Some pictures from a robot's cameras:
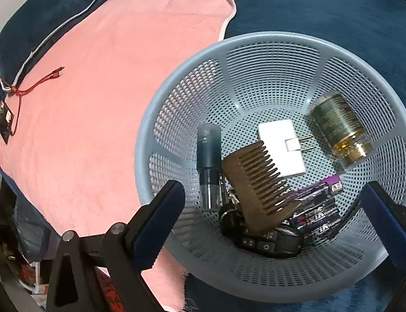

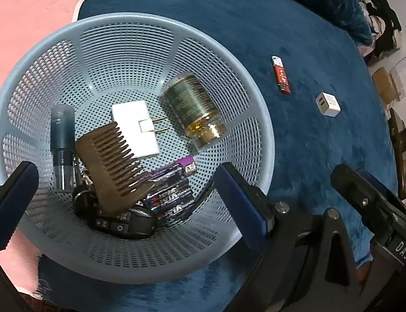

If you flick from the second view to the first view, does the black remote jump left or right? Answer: Right.
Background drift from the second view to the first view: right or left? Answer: Right.
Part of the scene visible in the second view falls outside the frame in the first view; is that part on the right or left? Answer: Right.
